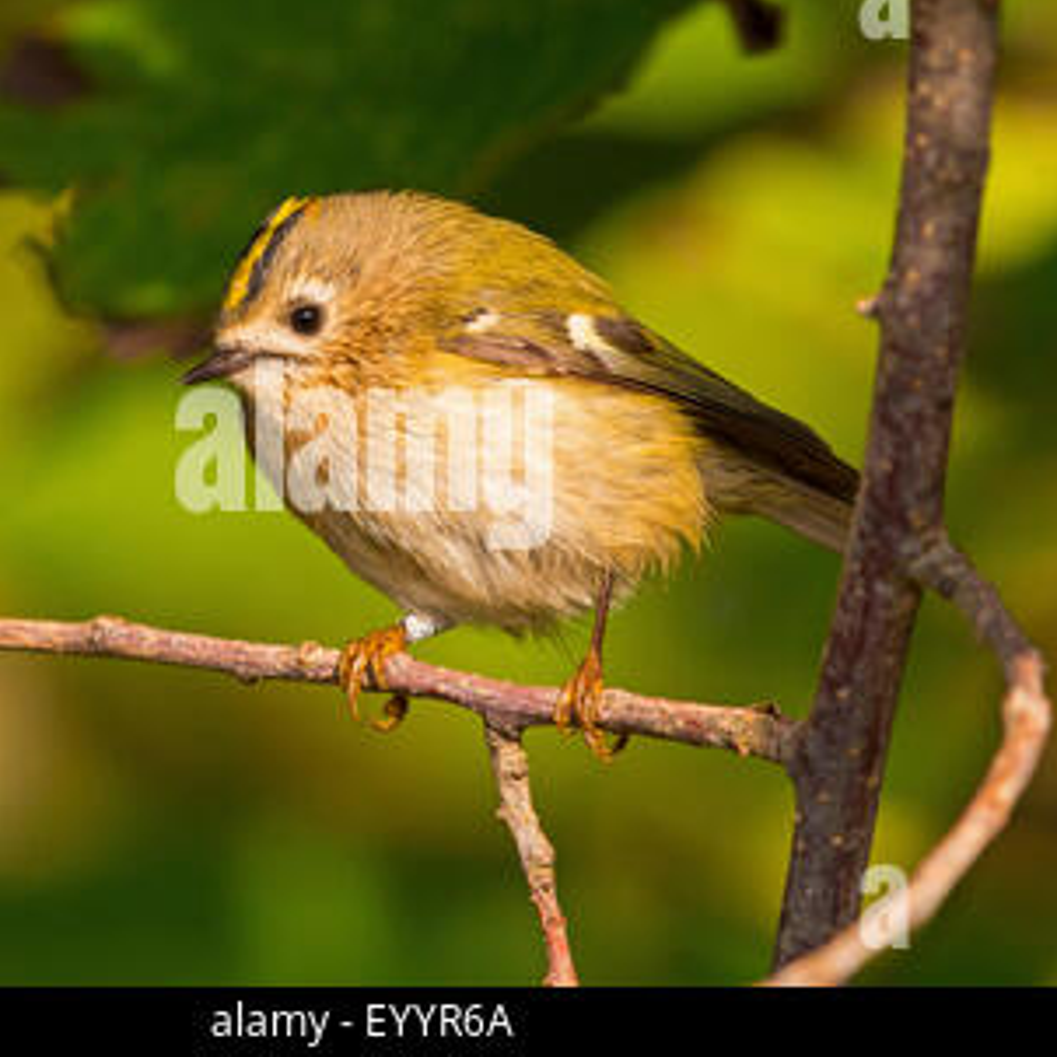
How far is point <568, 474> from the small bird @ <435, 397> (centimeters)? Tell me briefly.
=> Around 1.7 cm.
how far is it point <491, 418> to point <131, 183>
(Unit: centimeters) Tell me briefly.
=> roughly 4.7 cm
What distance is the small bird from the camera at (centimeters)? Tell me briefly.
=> 35.0 cm from the camera.
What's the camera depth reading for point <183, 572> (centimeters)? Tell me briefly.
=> Maybe 38.3 cm.
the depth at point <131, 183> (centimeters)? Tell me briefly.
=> 33.6 cm, roughly.
